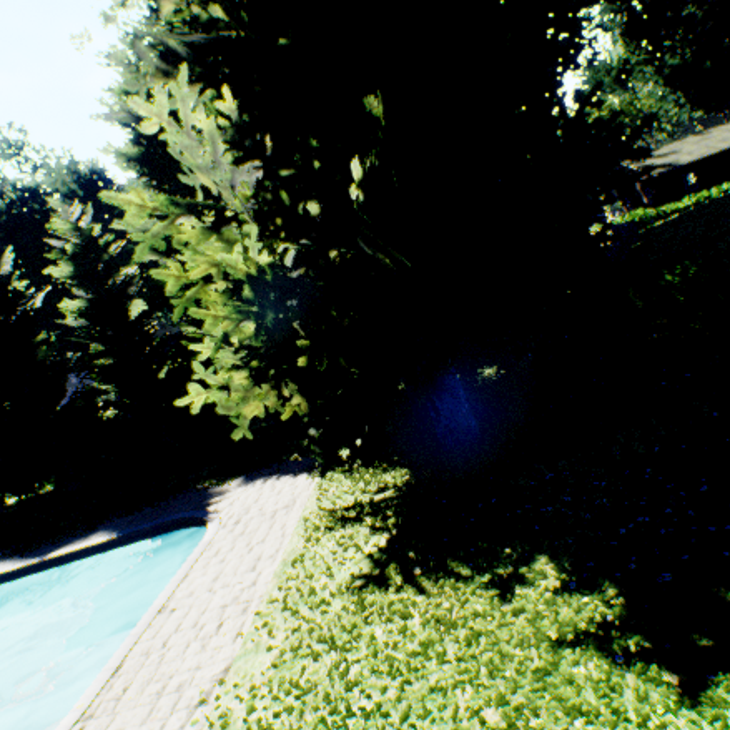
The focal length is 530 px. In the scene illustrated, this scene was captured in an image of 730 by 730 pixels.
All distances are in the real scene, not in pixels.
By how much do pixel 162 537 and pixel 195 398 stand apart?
7.04 meters

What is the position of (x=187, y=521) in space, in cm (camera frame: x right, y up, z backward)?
(-518, -455, -1542)

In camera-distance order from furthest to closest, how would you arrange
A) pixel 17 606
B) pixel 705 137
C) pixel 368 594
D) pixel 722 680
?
pixel 705 137, pixel 17 606, pixel 368 594, pixel 722 680

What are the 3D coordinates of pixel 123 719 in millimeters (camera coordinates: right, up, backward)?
(-3392, -4975, -7491)

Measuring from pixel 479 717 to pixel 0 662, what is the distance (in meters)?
17.2

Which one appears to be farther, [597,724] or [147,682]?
[147,682]

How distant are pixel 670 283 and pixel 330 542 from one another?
40.6 ft

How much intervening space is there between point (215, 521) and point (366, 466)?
4.23 meters

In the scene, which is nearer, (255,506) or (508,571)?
(508,571)

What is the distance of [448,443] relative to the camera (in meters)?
12.9

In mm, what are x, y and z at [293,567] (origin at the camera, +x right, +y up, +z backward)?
(-1351, -3801, -9994)

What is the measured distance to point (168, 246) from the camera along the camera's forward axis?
21517mm

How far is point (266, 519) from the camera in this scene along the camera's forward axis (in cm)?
1291

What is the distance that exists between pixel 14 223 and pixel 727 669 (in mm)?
46791

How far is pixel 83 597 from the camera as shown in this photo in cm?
1639

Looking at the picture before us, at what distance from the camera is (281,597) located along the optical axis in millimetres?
9167

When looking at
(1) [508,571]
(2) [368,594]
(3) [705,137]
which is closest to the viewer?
(1) [508,571]

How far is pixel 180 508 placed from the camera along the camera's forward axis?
16.4 meters

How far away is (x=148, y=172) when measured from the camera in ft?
70.1

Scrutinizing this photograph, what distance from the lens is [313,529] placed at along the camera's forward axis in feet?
36.9

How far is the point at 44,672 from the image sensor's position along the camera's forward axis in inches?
562

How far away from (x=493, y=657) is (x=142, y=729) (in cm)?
480

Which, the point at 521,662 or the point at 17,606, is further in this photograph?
the point at 17,606
